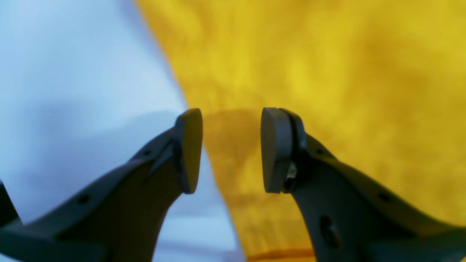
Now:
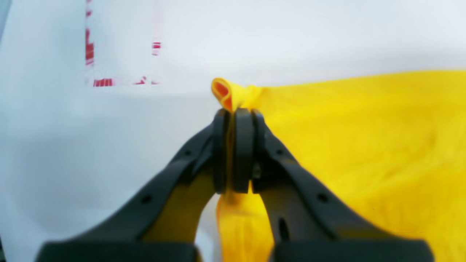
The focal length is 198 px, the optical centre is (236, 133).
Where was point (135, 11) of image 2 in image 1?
out of view
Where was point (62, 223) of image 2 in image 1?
[34, 123]
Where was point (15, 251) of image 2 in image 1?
[20, 161]
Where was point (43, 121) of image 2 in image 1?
out of view
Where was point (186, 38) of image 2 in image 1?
out of view
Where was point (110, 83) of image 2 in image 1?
out of view
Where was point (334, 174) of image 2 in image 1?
out of view
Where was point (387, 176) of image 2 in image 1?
out of view
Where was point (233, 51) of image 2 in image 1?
out of view
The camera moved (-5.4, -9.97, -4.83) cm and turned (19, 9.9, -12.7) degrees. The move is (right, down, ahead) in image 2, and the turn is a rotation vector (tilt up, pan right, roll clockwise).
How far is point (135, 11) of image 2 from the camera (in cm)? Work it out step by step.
In image 1: out of view, so can't triangulate
Depth ≈ 22.9 cm
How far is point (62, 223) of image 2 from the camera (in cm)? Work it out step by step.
In image 1: (34, 123)
Lens distortion: small
Without the rotation = (34, 123) rotated by (-19, -9.9, 12.7) degrees = (-50, 135)
Disparity in x = -50 − 62 = -112 px
Pixels from centre = -50 − 236 = -286 px
Depth = (focal length × move right − pixels from centre × move ahead) / disparity = (198 × (-5.4) − (-286) × (-4.83)) / (-112) = (-1069.2 − 1381.38) / (-112) = -2450.58 / (-112) = 21.9 cm
